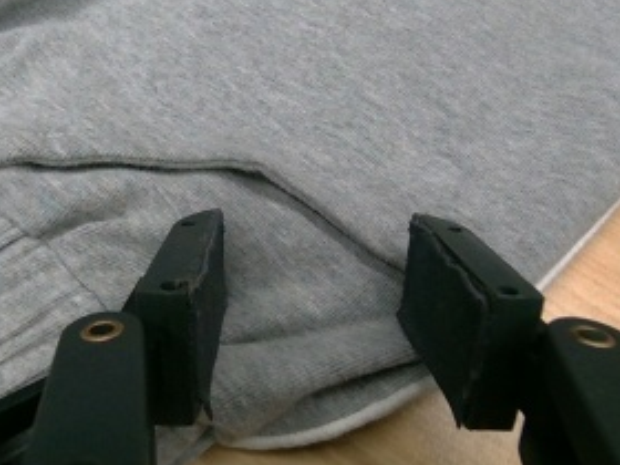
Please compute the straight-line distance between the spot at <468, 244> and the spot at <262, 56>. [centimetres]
9.4
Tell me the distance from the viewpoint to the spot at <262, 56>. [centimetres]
14.7
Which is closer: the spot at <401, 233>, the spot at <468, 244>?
spot at <468, 244>
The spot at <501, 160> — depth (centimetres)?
12.2
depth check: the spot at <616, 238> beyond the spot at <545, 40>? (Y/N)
N.
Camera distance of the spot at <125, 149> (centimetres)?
11.9
